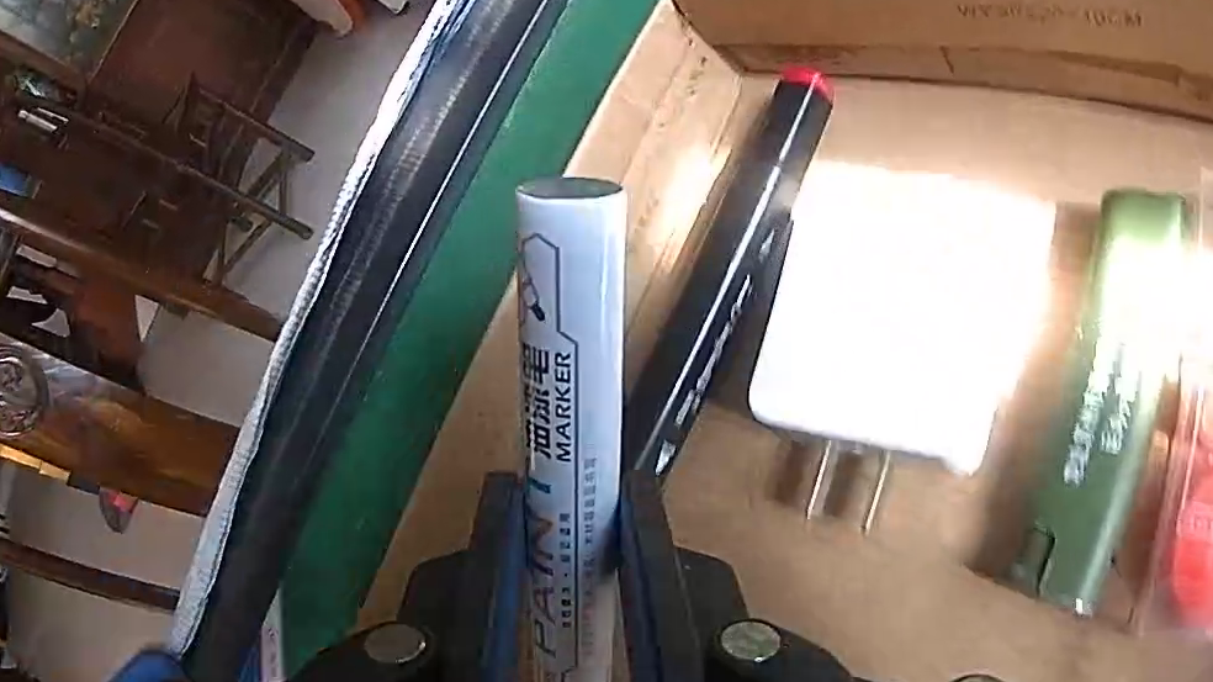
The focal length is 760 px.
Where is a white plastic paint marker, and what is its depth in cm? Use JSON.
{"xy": [570, 352], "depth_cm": 10.4}
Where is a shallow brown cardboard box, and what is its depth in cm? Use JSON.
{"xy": [1066, 43], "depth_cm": 13.0}
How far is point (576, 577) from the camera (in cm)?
11.5
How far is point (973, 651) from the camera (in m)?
0.12
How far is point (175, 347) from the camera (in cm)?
244.8
